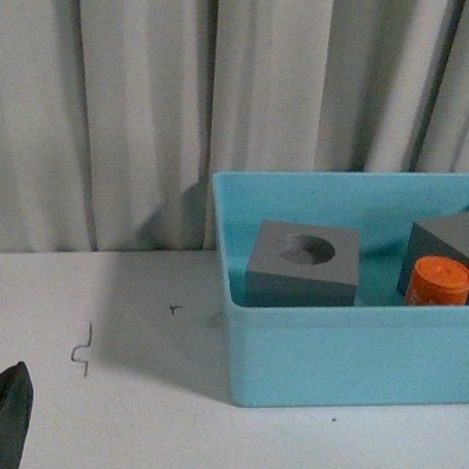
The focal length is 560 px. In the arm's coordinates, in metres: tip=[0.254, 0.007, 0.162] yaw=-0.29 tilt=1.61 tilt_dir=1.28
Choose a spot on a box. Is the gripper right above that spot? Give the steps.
Box: pixel (419, 351)
Going straight down, the gripper lands: below the image
Gap right in the image ≈ 0.161 m
Gap up in the image ≈ 0.244 m
Image right, in the arm's axes = (cos(yaw), sin(yaw)) = (cos(-0.29), sin(-0.29)) = (0.958, -0.286)
Image up, in the arm's axes = (-sin(yaw), cos(yaw)) = (0.286, 0.958)
Move = gap right · image right + gap up · image up = 0.161 · (0.958, -0.286) + 0.244 · (0.286, 0.958) = (0.224, 0.188) m
Target = tip + move = (0.254, 0.007) + (0.224, 0.188) = (0.478, 0.195) m
Distance to move = √(0.224² + 0.188²) = 0.292 m
Lined up (within 0.02 m)? 0.292 ≥ 0.02, so no
